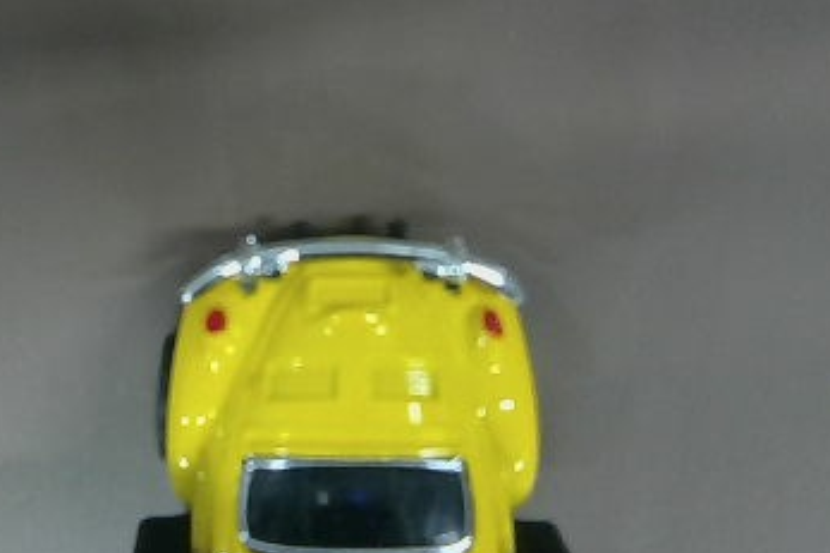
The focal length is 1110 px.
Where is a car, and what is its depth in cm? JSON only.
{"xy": [350, 400], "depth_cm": 12.5}
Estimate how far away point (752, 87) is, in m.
0.135
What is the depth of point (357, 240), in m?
0.142
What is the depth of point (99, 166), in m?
0.143
